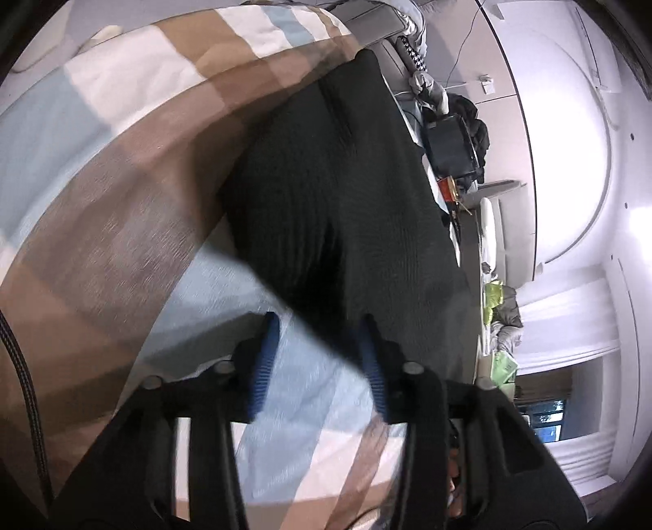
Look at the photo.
The surface at (450, 109) lies at a distance from the surface at (389, 73) of about 0.74 meters.
The surface at (302, 82) lies at a distance from the surface at (195, 64) of about 0.11 meters.
The surface at (520, 283) lies at a distance from the surface at (487, 280) of about 2.77 meters.
Looking at the surface at (389, 73) and the surface at (482, 103), what sits nearer the lens is the surface at (389, 73).
In this photo, of the surface at (195, 64) and the surface at (302, 82), the more distant one is the surface at (302, 82).
Along the camera's viewing axis, the surface at (450, 109) is 1.62 meters out.
In this image, the depth of the surface at (487, 280) is roughly 1.18 meters.
